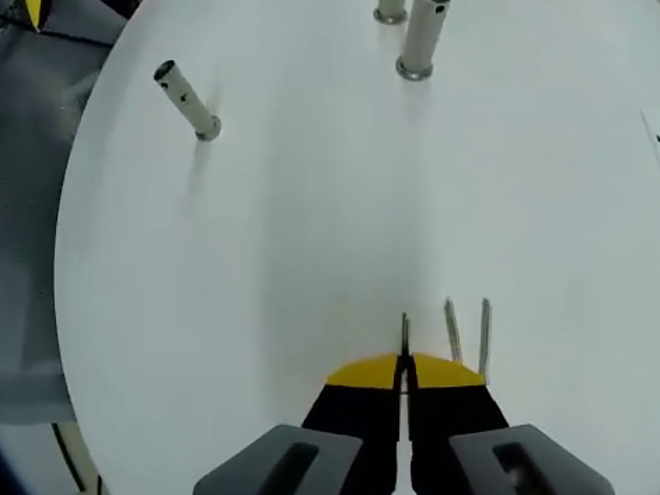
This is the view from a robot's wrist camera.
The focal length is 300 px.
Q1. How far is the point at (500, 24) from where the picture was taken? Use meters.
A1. 0.171 m

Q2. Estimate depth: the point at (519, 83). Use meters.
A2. 0.162 m

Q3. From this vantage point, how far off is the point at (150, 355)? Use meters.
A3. 0.161 m

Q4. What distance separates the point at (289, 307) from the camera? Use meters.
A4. 0.157 m

